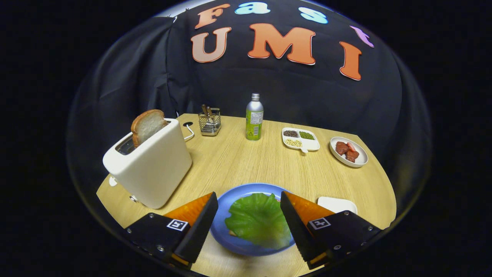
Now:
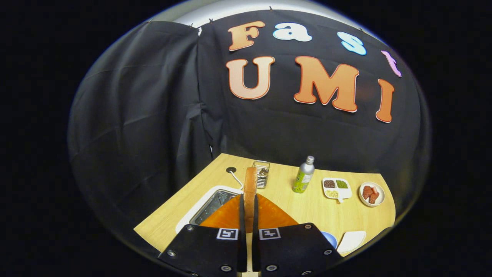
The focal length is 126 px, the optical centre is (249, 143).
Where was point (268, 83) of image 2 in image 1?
[224, 46]
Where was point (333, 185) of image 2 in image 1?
[295, 135]
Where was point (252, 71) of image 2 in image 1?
[212, 40]
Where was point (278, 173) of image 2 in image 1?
[235, 124]
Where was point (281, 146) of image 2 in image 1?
[240, 102]
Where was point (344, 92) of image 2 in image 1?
[299, 47]
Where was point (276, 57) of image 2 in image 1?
[233, 27]
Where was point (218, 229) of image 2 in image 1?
on the gripper
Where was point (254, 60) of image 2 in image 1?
[214, 32]
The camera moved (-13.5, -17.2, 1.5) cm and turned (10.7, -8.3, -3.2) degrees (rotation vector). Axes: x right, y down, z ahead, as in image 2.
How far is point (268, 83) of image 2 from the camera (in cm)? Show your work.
Match in image 1: (224, 46)
Lens distortion: too large to triangulate
Depth by eye ≈ 64.5 cm
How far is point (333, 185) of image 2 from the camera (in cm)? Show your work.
Match in image 1: (295, 135)
Lens distortion: too large to triangulate
Depth by eye ≈ 49.0 cm
